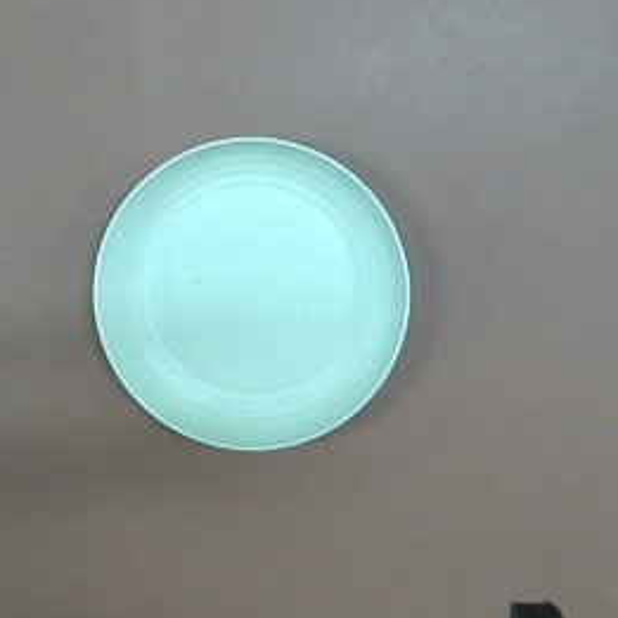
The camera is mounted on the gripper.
How wide should I open the fingers to get around the green plate seen at 252,261? Tell me briefly.
That'd be about 222 millimetres.
